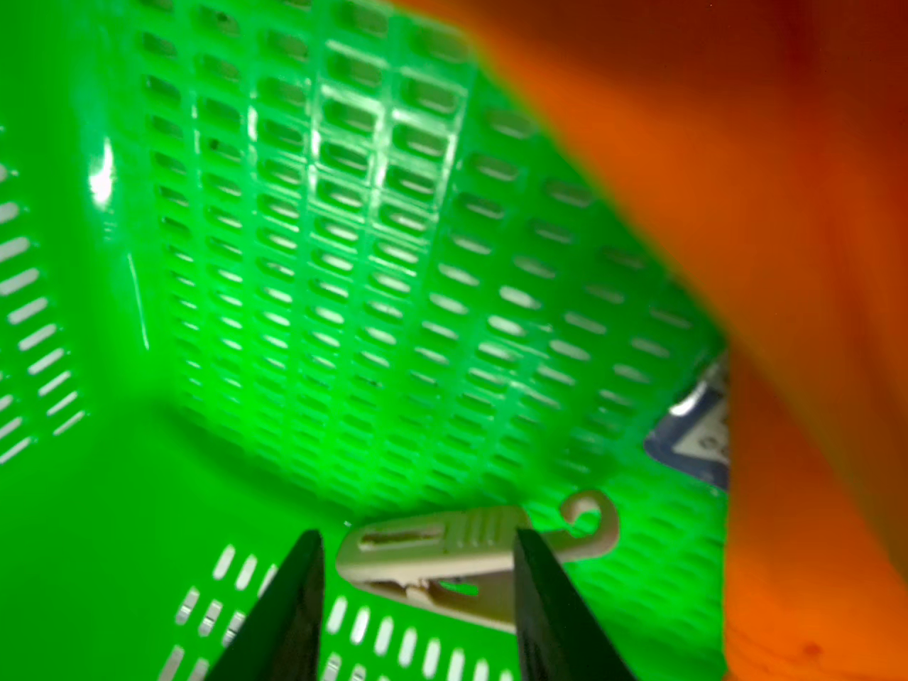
viewer distance to the beige clothespin at (438, 546)	5 inches
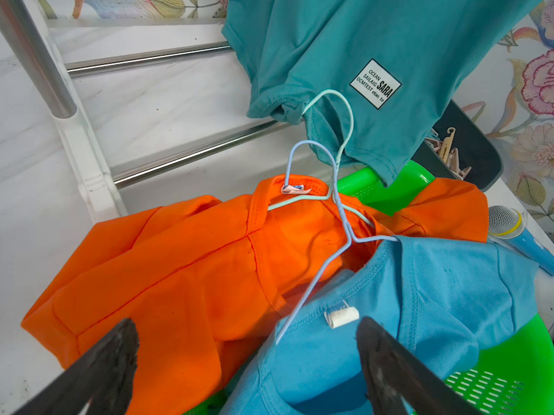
viewer distance to the blue t-shirt at (426, 284)	9 inches
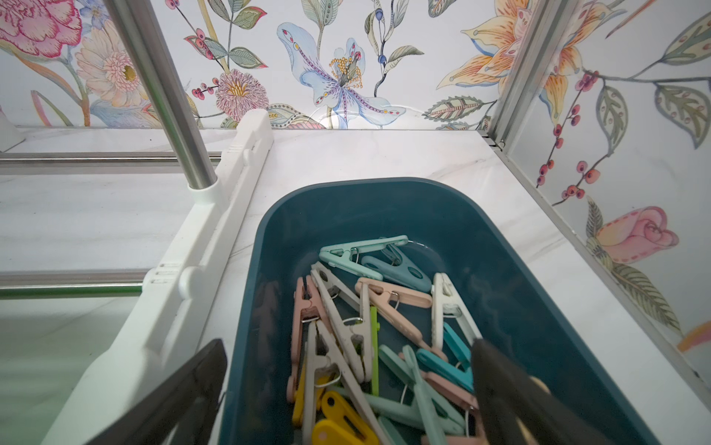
viewer distance to the clothespins at (366, 340)	6 inches
